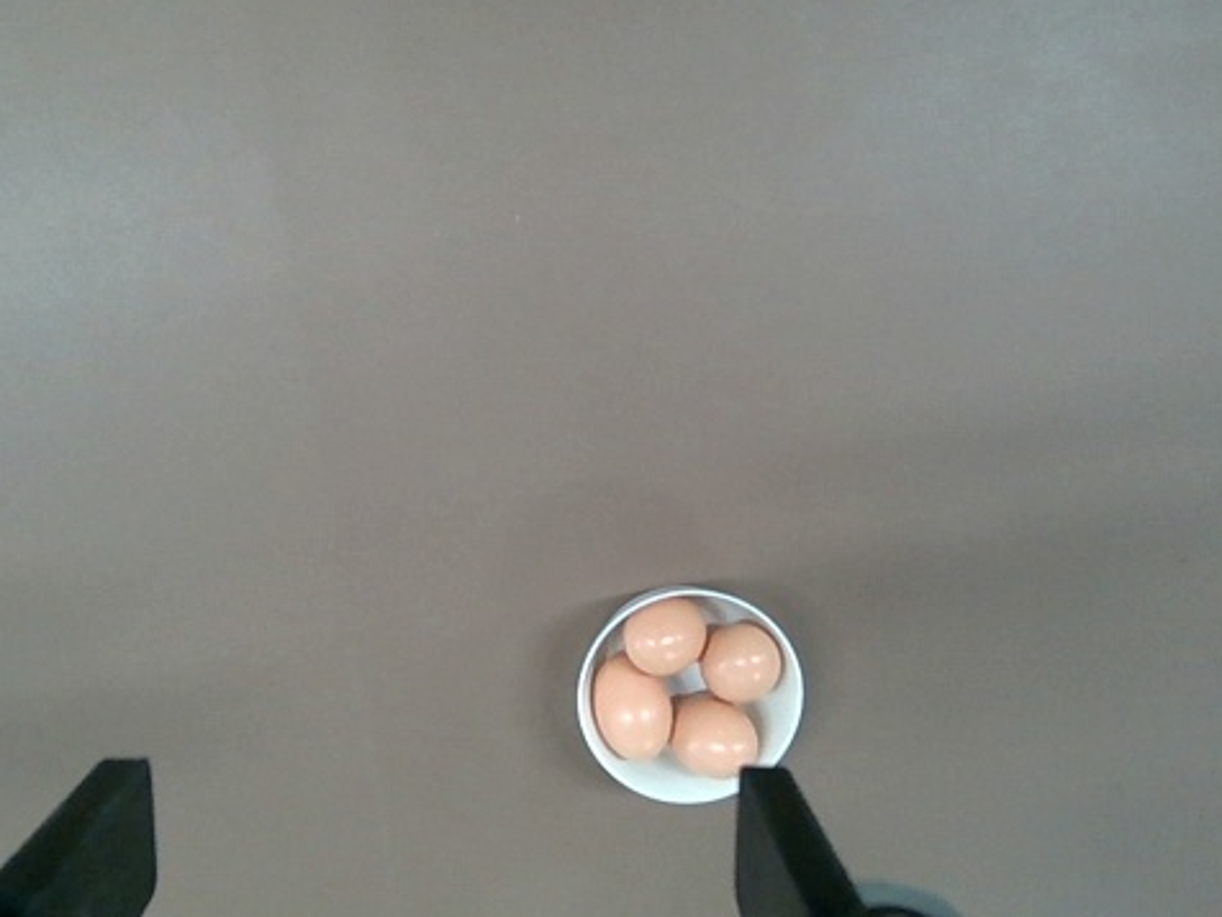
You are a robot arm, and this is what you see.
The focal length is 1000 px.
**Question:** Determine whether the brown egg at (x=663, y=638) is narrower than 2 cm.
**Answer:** no

